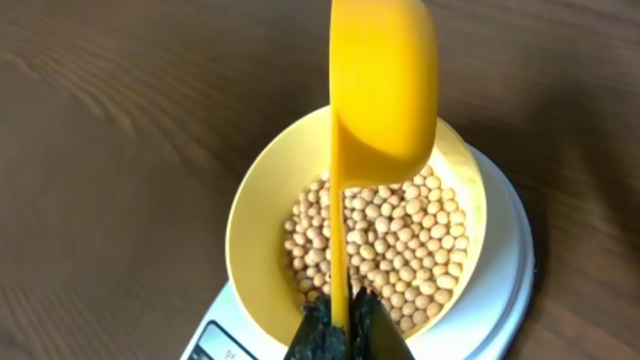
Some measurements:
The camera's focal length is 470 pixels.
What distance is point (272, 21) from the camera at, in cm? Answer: 42 cm
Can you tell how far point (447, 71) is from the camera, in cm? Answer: 32 cm
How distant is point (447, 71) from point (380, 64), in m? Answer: 0.21 m
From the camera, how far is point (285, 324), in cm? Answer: 21 cm
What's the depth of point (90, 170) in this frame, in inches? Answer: 17 in
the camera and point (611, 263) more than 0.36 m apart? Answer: No
